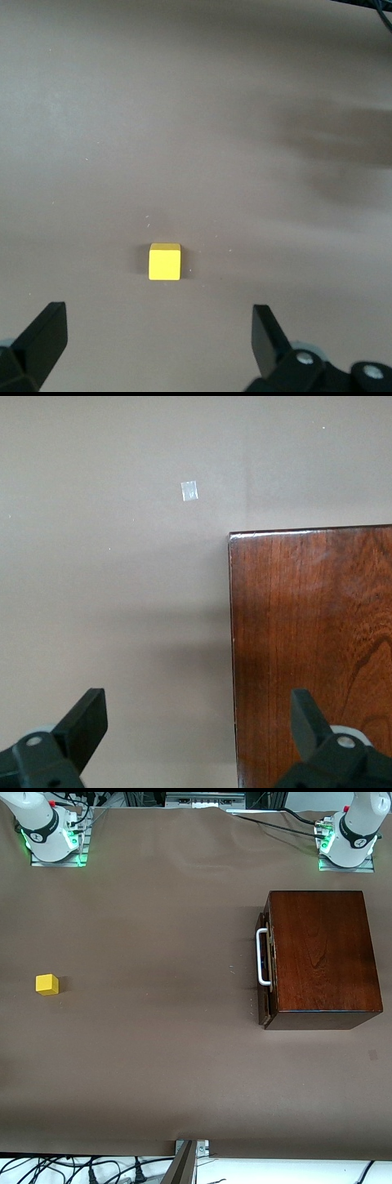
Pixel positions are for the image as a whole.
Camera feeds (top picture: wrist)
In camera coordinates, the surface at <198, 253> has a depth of 552 mm.
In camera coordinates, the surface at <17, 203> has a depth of 532 mm.
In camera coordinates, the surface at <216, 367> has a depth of 572 mm.
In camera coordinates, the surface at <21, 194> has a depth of 531 mm.
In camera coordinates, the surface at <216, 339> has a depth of 567 mm.
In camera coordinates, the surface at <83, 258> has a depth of 545 mm.
